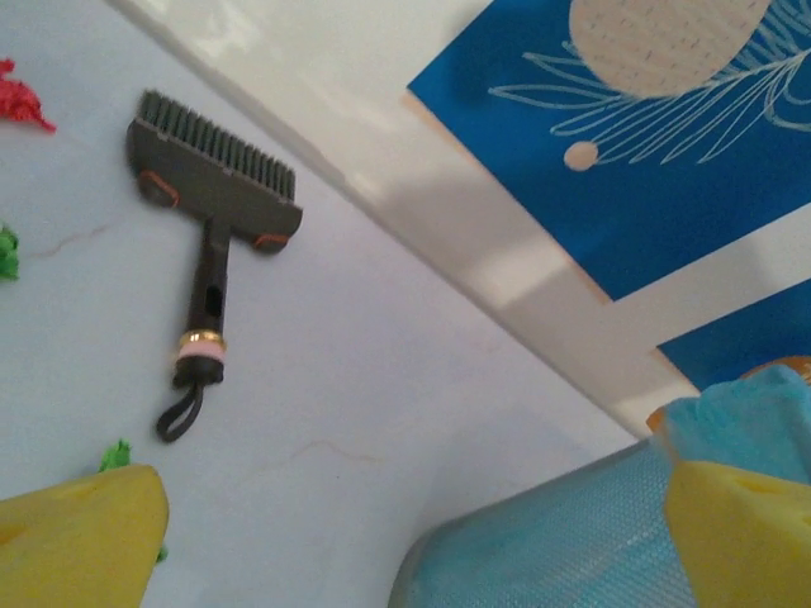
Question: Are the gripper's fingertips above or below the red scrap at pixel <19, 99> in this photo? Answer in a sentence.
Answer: In the photo, the gripper's fingertips are below the red scrap at pixel <19, 99>.

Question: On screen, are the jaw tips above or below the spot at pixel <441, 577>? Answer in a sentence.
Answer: In the photo, the jaw tips are above the spot at pixel <441, 577>.

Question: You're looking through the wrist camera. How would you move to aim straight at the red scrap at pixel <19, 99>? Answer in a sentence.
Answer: Lining the jaws up with the red scrap at pixel <19, 99> requires a translation of 25.1 centimeters to the left and 5.3 centimeters up.

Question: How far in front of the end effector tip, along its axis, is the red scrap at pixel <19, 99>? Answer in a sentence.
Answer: The gripper's remaining advance to be level with the red scrap at pixel <19, 99> is 27.0 centimeters.

